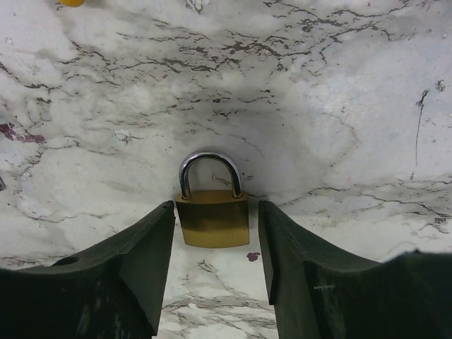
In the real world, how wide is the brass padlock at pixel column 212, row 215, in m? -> 0.037 m
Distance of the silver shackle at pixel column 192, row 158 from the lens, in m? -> 0.135 m
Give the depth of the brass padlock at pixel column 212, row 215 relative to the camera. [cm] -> 14.2 cm
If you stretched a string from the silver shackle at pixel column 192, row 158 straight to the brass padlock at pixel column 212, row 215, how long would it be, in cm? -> 3.1 cm
